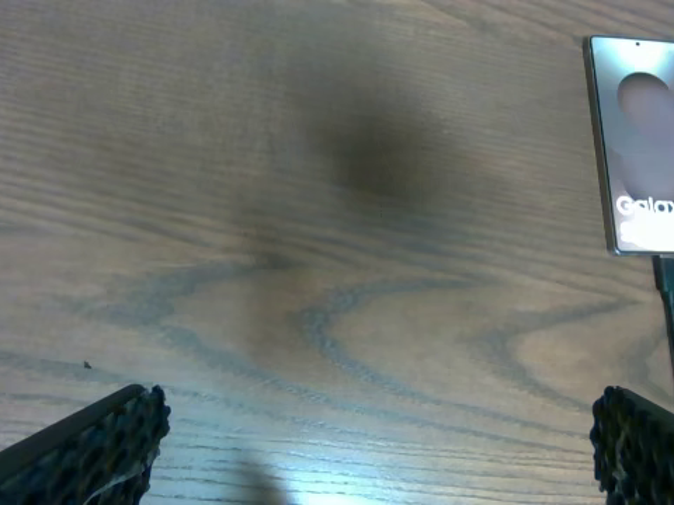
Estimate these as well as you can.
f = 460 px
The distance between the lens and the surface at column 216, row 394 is 25 centimetres.
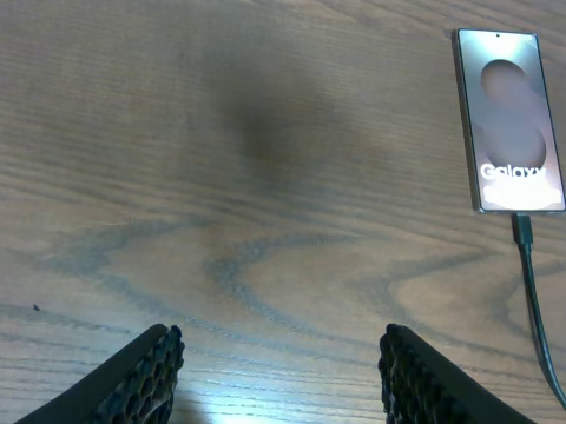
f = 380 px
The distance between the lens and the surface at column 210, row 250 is 26 centimetres.
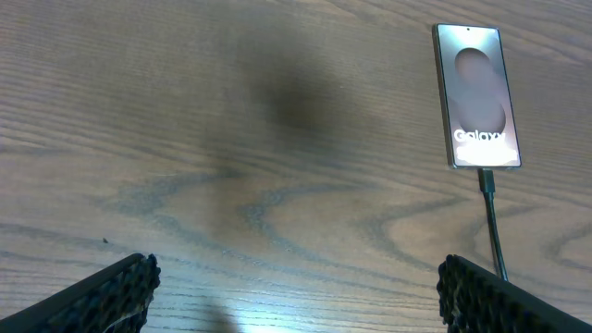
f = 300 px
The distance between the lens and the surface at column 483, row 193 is 30 centimetres.
